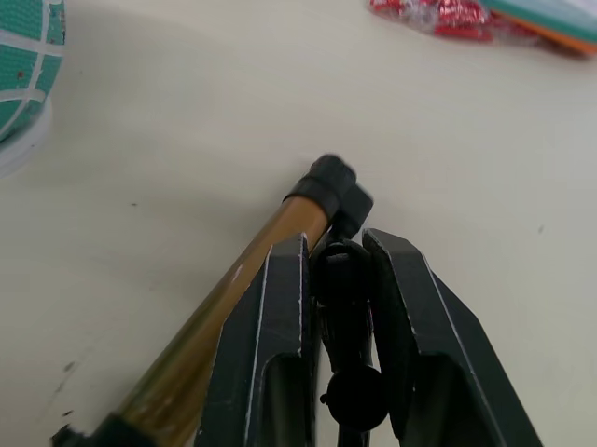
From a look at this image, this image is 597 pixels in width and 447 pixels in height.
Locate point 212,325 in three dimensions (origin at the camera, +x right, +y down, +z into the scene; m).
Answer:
(-0.028, 0.035, 0.121)

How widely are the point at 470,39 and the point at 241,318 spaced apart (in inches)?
14.59

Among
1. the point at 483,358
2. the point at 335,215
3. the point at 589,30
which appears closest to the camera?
the point at 483,358

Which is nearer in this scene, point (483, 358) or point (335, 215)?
point (483, 358)

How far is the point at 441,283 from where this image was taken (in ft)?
0.227

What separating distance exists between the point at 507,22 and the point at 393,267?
360mm

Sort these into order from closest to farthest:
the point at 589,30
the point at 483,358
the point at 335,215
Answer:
the point at 483,358
the point at 335,215
the point at 589,30

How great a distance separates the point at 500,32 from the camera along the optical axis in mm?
330

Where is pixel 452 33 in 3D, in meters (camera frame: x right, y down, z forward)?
(0.144, -0.172, 0.329)

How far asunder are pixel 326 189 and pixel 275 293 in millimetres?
99

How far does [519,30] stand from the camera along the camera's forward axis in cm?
32.8

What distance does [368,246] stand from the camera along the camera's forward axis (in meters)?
0.093

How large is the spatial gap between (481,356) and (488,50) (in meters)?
0.356

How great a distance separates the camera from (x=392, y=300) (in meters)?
0.070

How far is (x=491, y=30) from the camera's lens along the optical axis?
1.080 ft

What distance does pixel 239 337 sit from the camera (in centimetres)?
6.2

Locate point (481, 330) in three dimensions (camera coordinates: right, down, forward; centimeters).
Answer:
(3.2, 1.9, 6.3)

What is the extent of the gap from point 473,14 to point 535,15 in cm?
5.3

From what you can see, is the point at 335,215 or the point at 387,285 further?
the point at 335,215

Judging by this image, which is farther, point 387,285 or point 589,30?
point 589,30

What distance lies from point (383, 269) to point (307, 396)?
30 millimetres

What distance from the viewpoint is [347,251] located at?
3.47 inches

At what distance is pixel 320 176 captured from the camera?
0.541ft
